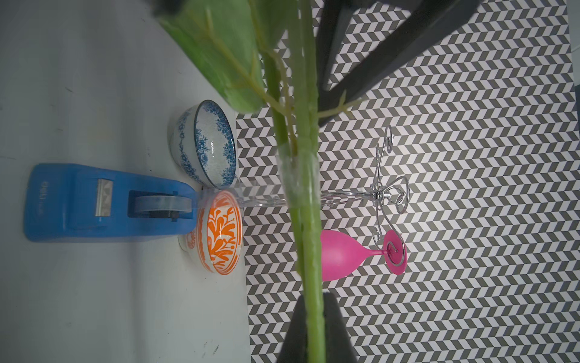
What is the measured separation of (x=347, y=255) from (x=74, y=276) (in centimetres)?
30.4

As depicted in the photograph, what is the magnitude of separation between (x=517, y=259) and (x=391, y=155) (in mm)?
415

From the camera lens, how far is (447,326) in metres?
0.53

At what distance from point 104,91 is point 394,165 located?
569 mm

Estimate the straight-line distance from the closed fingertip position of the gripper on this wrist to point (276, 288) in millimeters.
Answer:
485

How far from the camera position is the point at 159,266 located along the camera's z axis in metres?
0.26

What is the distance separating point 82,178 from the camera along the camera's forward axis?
0.15m

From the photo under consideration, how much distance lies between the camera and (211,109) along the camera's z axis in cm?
31.2

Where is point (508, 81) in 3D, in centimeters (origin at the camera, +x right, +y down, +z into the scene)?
(56.2, -27.7, 55.8)

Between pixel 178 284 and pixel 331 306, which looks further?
pixel 178 284

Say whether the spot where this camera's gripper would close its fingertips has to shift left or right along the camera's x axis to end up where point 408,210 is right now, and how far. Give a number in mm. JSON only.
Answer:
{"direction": "right", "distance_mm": 280}

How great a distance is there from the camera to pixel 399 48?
8.4 cm

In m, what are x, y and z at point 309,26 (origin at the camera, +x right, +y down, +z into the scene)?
(0.002, -0.050, 0.068)

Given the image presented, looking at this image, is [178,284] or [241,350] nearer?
[178,284]

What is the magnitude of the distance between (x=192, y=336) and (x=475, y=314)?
2.166ft

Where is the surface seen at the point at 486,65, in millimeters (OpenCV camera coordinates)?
(504, -321, 562)

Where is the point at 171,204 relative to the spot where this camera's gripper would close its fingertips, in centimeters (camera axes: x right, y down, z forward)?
(-13.5, -3.6, 10.9)

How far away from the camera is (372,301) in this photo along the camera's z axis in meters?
0.53

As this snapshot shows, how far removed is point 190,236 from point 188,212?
6.0 cm

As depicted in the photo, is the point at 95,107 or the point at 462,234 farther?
the point at 462,234

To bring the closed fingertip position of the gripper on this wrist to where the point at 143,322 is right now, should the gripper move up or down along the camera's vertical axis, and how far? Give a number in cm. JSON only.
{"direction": "down", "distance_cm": 8.8}

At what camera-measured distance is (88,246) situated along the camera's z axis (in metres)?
0.17

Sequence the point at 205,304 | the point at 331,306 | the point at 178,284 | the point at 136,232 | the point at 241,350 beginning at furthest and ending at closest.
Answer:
the point at 241,350, the point at 205,304, the point at 178,284, the point at 136,232, the point at 331,306

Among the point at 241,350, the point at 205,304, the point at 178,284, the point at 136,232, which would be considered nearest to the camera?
the point at 136,232

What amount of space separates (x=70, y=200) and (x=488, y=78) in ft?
2.77

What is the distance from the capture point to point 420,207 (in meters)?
0.55

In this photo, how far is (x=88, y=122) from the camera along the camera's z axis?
0.593ft
